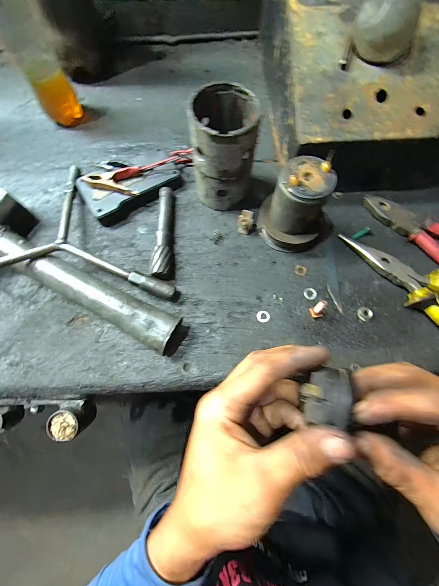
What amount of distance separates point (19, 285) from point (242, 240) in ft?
0.873

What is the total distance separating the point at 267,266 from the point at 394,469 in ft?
0.672

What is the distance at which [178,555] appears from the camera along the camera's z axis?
16.4 centimetres

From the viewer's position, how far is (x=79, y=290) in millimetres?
251

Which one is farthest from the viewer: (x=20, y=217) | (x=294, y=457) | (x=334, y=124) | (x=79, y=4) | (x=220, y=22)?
(x=220, y=22)

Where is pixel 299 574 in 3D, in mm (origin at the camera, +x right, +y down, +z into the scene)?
(83, 291, 261)

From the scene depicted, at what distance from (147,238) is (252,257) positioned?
0.130m

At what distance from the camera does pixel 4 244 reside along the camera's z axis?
10.48 inches

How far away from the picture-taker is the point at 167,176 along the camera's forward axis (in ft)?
1.034

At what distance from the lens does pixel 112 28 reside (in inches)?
16.34

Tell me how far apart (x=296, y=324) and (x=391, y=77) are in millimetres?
279

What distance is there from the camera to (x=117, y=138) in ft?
1.215

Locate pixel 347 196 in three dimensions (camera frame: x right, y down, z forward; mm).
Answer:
(165, -124, 324)

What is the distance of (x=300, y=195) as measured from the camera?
229mm

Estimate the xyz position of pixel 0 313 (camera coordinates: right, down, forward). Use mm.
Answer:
(-247, 23, 284)

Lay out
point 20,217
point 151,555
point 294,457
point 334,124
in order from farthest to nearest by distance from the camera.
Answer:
point 20,217, point 334,124, point 151,555, point 294,457

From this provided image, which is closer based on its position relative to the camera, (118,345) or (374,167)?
(118,345)

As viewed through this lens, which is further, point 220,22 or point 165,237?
point 220,22

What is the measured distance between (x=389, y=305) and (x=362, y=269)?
0.049 metres

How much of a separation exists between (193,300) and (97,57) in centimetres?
43.0

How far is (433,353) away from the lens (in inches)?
10.19
